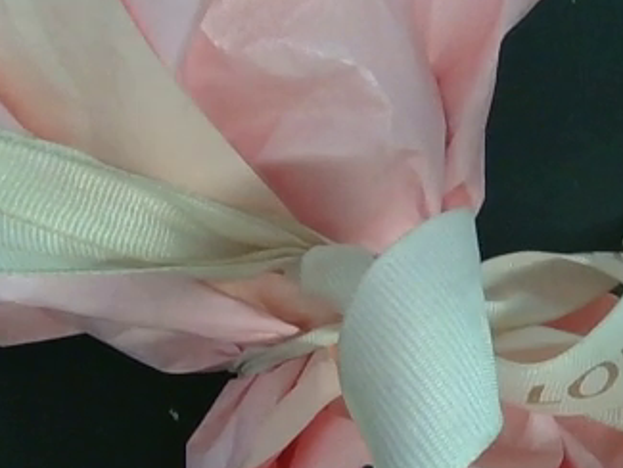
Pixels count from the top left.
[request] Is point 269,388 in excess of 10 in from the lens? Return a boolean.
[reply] False
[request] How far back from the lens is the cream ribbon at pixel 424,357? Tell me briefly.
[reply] Around 3.5 in.
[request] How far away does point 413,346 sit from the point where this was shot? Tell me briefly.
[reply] Somewhere near 3.6 in.
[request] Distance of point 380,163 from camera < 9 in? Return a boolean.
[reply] True
